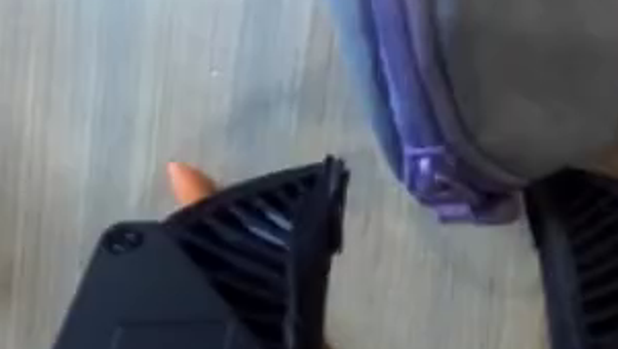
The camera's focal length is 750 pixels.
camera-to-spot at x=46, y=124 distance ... 273 millimeters
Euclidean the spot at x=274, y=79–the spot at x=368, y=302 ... 82 millimeters
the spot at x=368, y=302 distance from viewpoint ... 257 millimeters
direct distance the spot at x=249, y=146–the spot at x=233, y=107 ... 14 millimeters
